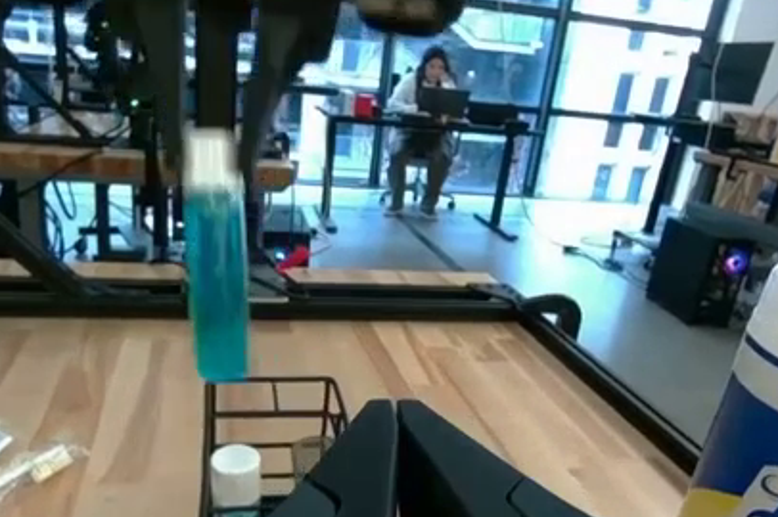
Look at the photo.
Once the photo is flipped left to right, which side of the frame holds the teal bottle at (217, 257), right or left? right
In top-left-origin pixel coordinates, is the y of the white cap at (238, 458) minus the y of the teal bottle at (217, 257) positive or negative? positive
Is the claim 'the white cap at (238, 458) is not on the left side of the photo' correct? no
